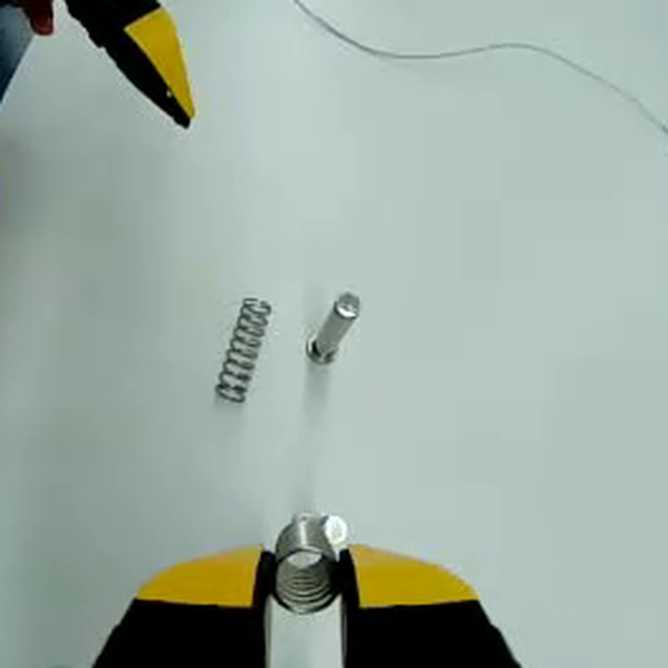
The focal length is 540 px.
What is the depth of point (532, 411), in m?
0.283
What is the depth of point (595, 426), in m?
0.286
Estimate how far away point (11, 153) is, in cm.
30.0
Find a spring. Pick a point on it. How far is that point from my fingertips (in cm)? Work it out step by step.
Where the fingertips would meet: at (323, 544), depth ≈ 12.5 cm
Spring: at (251, 330), depth ≈ 26.9 cm
Forward = object depth − fingertip depth = 26.9 − 12.5 = 14.4 cm
Right of the fingertips ≈ -3.2 cm
Down from the fingertips ≈ -4.7 cm
Total distance = √(forward² + right² + down²) = √(14.4² + (-3.2)² + (-4.7)²) = 15.5 cm
